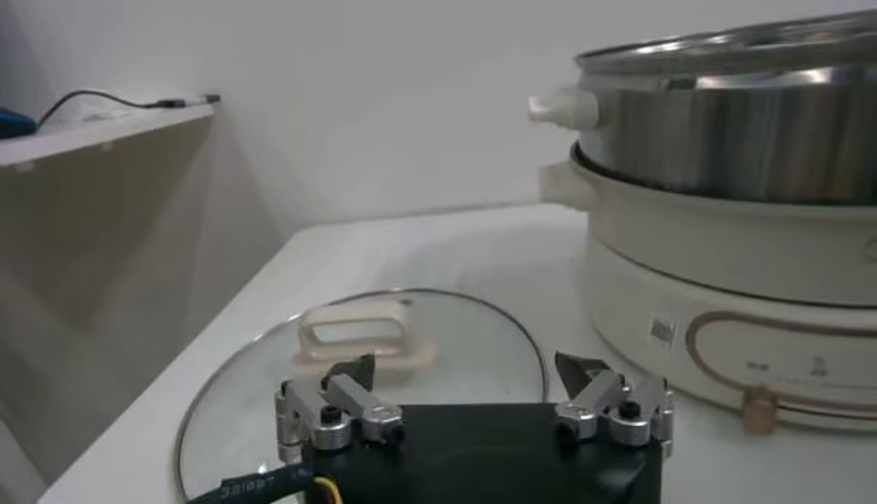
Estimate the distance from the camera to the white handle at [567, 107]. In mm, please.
300 mm
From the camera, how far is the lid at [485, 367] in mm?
360 mm
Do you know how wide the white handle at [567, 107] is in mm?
46 mm
